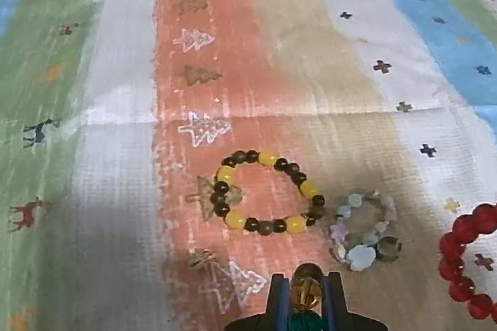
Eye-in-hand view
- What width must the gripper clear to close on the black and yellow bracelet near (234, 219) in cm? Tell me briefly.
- Approximately 8.4 cm.
